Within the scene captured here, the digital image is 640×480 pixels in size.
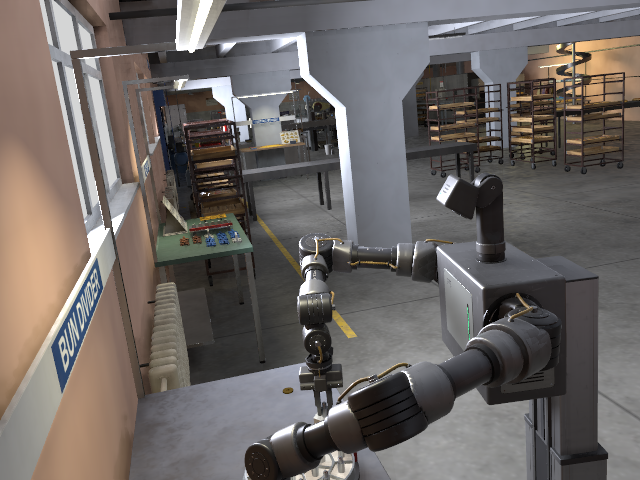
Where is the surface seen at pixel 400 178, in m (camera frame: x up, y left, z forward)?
(0.663, -0.867, 6.409)

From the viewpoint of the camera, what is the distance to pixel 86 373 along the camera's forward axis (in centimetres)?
152.4

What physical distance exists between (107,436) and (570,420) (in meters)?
1.22

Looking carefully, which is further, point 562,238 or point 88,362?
point 562,238

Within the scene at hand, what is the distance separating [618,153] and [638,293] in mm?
8435

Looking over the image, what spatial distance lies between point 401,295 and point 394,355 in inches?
47.82

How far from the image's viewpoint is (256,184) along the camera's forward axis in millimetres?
13281

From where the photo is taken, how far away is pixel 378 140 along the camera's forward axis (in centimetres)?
626.3

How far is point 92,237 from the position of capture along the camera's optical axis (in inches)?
89.47

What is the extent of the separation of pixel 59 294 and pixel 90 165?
5.306ft

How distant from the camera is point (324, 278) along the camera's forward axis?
160.3 cm

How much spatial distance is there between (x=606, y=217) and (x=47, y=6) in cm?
663.8

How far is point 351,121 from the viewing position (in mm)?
6152

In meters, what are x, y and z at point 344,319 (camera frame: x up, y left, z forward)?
(-0.647, -0.200, 4.843)

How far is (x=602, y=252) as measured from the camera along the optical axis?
5.84 meters

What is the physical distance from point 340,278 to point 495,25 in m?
9.43

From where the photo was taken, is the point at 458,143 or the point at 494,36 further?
the point at 494,36

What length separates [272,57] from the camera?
13.17 metres

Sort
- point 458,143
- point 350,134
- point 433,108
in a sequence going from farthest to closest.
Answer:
point 433,108
point 458,143
point 350,134

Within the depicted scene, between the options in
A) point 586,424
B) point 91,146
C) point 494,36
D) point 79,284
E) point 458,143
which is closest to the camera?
point 79,284

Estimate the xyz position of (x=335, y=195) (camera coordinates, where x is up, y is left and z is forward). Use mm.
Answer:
(804, -280, 10745)

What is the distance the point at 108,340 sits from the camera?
1.94 meters
